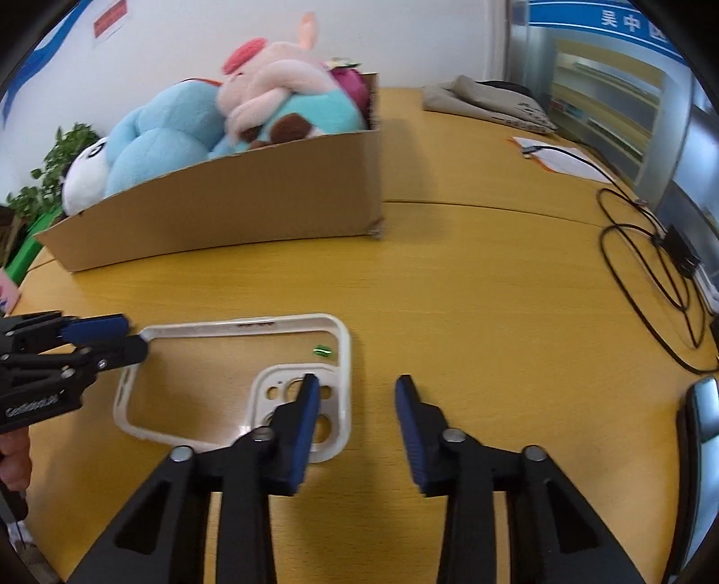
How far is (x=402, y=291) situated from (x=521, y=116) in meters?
0.542

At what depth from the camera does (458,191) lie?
23.0 cm

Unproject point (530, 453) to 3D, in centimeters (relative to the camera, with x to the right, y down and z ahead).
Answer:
(5.3, 4.3, 6.2)

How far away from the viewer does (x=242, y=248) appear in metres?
0.202

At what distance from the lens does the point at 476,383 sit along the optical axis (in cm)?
12.5

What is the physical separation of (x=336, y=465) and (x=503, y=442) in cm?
7.8

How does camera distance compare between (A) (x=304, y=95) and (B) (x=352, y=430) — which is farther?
(A) (x=304, y=95)

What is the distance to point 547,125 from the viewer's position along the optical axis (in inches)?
14.30

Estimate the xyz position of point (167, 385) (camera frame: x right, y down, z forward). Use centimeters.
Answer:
(-11.3, 4.6, 13.4)

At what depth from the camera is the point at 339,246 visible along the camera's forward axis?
192 mm

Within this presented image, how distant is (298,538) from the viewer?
88 mm

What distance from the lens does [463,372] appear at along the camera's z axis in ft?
0.426

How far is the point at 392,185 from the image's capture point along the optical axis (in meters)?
0.241

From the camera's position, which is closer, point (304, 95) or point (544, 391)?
point (544, 391)

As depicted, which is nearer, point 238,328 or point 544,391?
point 544,391

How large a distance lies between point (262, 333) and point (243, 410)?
0.046 metres

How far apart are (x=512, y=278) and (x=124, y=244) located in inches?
13.19
